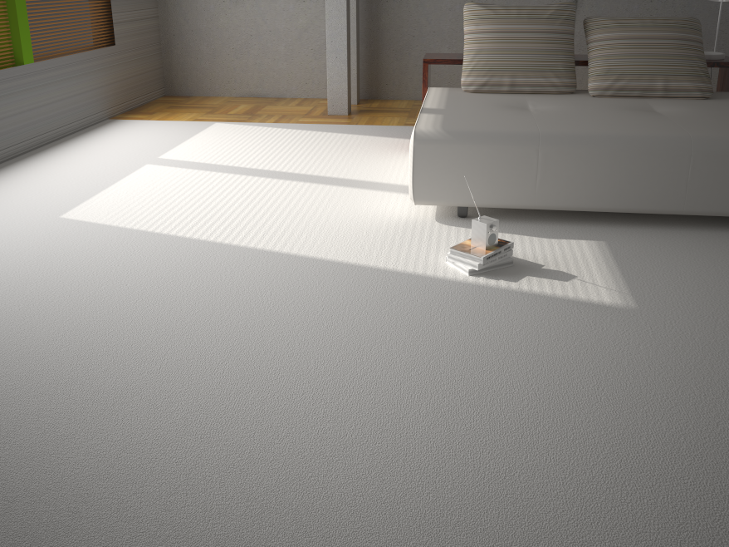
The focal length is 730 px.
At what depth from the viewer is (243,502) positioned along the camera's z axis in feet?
6.64

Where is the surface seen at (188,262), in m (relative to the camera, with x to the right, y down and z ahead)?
(-0.85, -0.06, 3.57)

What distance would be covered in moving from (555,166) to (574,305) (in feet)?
3.46

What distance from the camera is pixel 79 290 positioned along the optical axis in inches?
129

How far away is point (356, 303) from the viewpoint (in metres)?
3.14

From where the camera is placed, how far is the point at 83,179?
4.94m

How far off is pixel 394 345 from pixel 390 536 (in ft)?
3.20

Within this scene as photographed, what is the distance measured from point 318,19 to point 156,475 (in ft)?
20.9

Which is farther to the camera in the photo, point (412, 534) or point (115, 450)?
point (115, 450)

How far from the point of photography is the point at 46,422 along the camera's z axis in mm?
2361

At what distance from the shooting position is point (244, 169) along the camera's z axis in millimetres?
5171

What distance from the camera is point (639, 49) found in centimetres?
480

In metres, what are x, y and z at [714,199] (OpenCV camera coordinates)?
(1.84, -0.39, 3.84)

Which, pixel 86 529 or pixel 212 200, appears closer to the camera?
pixel 86 529

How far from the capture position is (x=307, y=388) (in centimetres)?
253

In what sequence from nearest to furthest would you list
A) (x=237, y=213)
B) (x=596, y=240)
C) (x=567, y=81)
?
(x=596, y=240)
(x=237, y=213)
(x=567, y=81)

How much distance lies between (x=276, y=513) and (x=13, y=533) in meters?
0.66

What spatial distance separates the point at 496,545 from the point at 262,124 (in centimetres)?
532

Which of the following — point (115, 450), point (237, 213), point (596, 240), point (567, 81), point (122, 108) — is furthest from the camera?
point (122, 108)

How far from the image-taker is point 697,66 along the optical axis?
4745mm

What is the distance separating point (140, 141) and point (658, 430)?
4863 mm

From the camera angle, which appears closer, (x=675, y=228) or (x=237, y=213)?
(x=675, y=228)

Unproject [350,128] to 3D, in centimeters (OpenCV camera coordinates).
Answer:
(-12, -129, 644)
